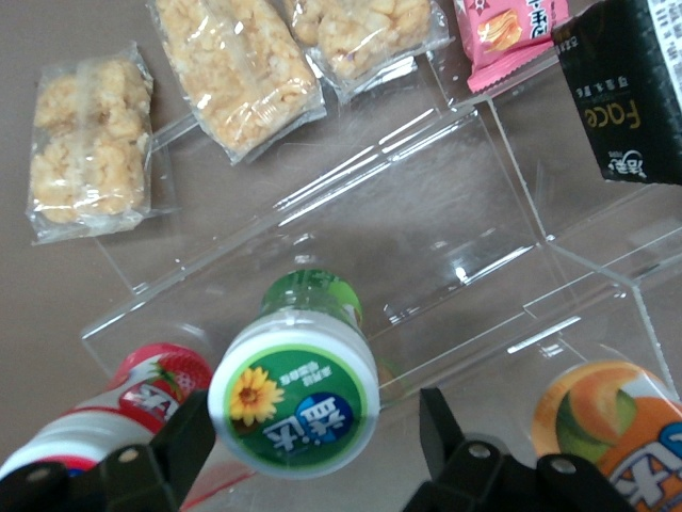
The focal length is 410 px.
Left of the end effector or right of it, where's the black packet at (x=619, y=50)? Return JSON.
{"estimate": "right"}
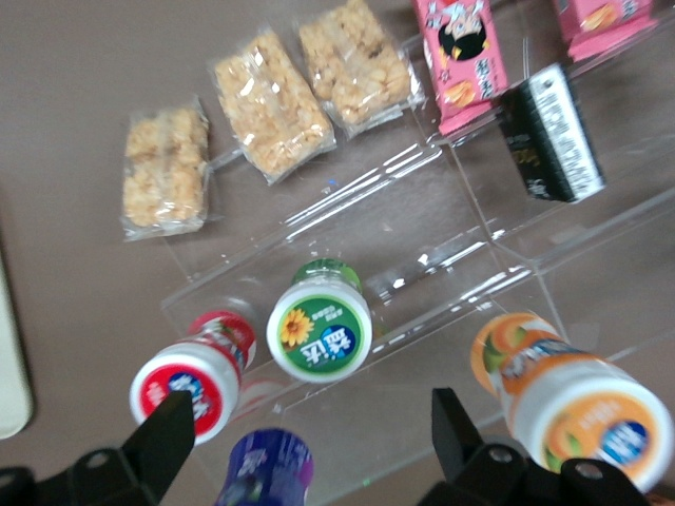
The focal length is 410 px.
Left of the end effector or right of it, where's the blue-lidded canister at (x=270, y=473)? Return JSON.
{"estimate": "left"}
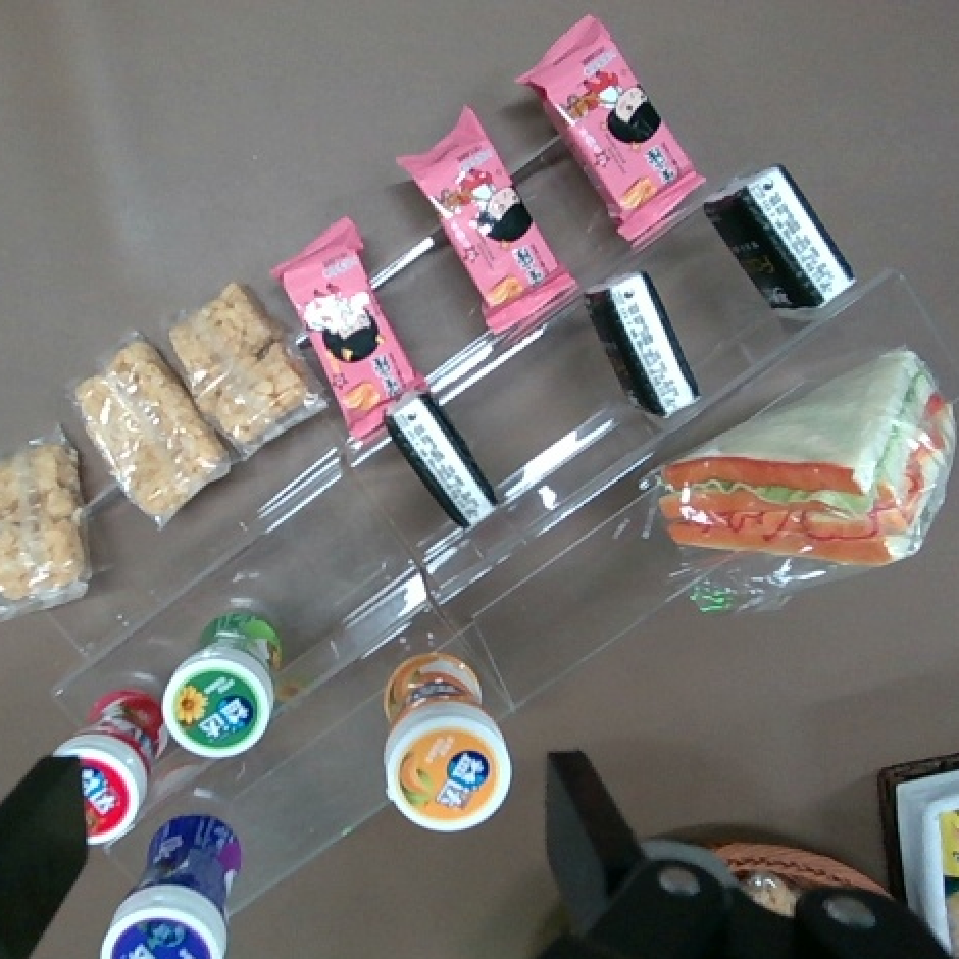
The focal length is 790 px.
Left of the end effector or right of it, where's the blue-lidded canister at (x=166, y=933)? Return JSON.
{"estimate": "left"}
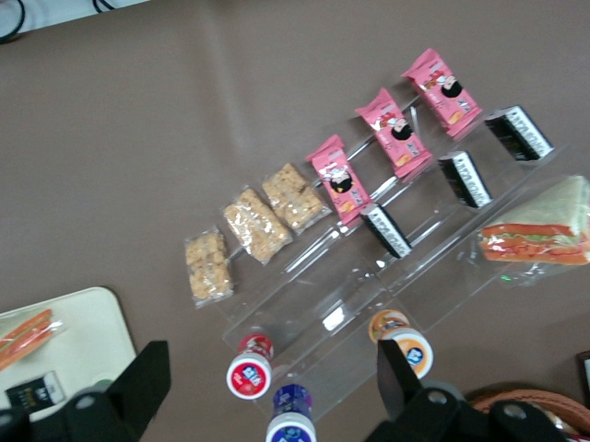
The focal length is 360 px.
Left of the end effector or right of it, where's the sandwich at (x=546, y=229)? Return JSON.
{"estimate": "right"}
